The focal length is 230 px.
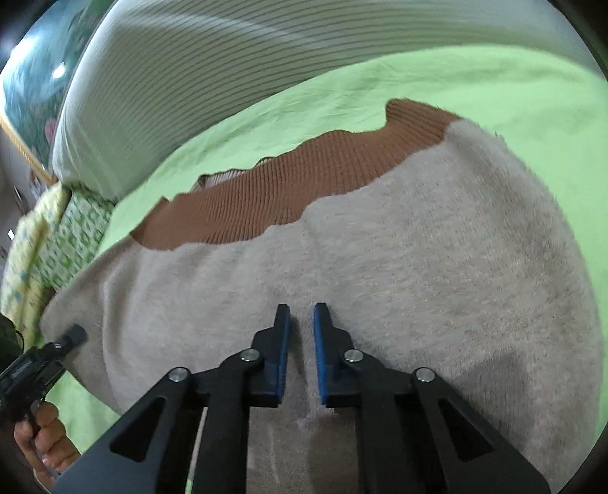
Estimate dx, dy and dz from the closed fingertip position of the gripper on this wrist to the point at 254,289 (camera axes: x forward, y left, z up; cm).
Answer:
(0.9, 2.9, 1.4)

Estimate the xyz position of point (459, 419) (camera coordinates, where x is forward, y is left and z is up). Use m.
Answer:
(0.044, -0.047, -0.050)

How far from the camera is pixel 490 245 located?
0.08m

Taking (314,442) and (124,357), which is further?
(124,357)

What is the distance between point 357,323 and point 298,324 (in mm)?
29

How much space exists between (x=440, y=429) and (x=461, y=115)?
0.20 metres

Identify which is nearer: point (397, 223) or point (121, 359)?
point (397, 223)

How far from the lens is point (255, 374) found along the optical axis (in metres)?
0.07

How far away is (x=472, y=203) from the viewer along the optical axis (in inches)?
3.68

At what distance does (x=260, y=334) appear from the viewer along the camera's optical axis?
0.306 feet

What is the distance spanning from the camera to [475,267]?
0.08 metres

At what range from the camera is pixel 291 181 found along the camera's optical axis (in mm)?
175

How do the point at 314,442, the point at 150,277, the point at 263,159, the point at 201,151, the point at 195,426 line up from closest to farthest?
1. the point at 195,426
2. the point at 314,442
3. the point at 150,277
4. the point at 263,159
5. the point at 201,151

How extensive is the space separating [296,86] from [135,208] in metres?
0.39

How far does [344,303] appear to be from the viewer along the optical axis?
0.11m

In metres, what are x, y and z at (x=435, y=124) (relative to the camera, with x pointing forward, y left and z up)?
(0.120, -0.089, 0.085)

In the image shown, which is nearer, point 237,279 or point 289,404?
point 289,404

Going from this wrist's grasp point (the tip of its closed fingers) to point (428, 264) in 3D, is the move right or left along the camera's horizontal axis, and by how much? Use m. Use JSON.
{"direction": "right", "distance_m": 0.058}

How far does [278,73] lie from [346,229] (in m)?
0.26

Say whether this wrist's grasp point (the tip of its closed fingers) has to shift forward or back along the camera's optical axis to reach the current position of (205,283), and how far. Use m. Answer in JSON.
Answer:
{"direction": "forward", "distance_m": 0.030}

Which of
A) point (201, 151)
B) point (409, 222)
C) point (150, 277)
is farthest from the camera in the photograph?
point (201, 151)

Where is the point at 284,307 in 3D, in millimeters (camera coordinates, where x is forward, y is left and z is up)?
(112, 8, -27)

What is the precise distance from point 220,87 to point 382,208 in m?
0.30

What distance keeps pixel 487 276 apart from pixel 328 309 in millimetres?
77

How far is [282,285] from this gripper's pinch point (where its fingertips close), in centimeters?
2.1

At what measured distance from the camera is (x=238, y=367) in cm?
7.1

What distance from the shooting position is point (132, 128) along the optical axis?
31.1cm
